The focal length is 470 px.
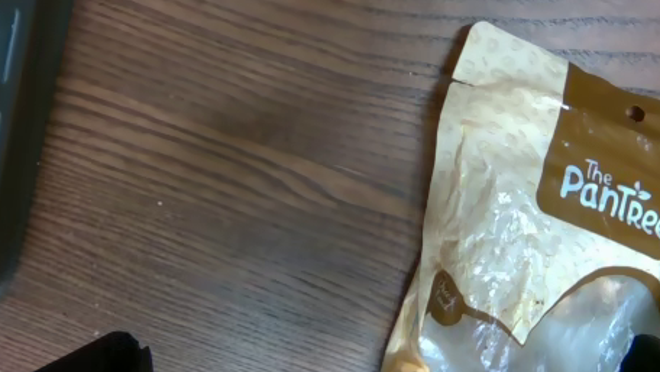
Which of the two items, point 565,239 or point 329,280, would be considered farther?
point 329,280

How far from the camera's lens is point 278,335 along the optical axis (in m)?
0.236

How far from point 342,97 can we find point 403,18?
0.139ft

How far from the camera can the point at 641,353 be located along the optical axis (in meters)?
0.082

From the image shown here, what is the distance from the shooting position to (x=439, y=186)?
0.185m

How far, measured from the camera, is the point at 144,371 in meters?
0.098

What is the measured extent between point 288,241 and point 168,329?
0.261 feet

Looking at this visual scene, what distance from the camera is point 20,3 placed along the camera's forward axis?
0.556 feet

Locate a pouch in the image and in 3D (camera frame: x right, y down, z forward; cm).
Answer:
[586, 252], at (9.9, 2.6, 17.2)

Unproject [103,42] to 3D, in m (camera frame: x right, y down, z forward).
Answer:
(-0.100, -0.063, 0.217)

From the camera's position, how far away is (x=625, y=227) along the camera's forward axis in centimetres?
17.4

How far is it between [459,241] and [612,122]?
7.9 centimetres

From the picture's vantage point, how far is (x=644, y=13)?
185mm

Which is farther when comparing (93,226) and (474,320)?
(93,226)

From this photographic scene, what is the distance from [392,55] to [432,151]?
4.5 cm

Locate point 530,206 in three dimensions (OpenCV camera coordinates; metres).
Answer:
(0.075, 0.008, 0.170)

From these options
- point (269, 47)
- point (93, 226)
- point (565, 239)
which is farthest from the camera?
point (93, 226)

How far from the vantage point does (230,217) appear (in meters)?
0.227
